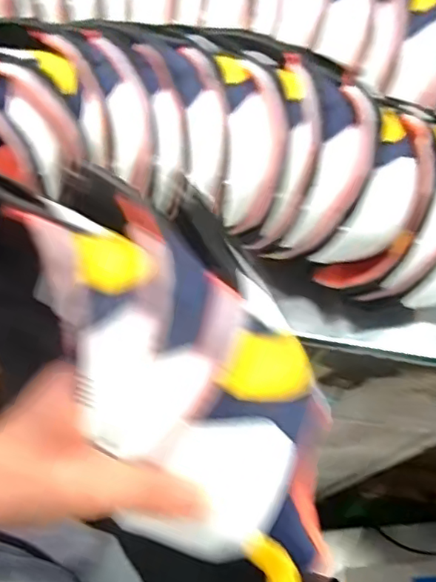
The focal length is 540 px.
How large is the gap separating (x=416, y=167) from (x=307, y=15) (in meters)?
0.169

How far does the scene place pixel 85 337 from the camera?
223mm

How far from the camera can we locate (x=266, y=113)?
43.8cm

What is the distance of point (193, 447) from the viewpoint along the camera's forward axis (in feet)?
0.743

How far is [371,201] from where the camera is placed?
441 millimetres

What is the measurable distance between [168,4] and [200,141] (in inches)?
6.32

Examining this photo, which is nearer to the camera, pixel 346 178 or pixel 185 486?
pixel 185 486

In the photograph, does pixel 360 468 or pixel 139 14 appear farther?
pixel 360 468

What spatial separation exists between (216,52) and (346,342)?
26.7cm

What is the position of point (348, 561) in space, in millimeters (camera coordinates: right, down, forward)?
(264, 547, 1041)

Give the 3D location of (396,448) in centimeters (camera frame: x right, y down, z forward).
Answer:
(25.1, 22.7, 76.9)

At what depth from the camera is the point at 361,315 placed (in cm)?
51.9

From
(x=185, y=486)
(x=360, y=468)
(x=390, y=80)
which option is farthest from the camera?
(x=360, y=468)

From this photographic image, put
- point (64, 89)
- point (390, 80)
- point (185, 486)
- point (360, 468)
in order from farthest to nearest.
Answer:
point (360, 468) → point (390, 80) → point (64, 89) → point (185, 486)

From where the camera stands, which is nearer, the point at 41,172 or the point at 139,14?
the point at 41,172

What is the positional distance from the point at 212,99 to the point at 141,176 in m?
0.075

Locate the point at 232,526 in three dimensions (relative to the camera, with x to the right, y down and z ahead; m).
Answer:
(0.007, 0.109, 0.236)

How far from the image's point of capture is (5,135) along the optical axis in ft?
1.364

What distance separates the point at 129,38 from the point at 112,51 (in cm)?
1.7

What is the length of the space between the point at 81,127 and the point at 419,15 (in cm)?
29.0

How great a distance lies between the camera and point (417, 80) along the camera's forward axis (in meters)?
0.518

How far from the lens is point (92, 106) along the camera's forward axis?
17.02 inches

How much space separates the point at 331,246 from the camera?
457 mm
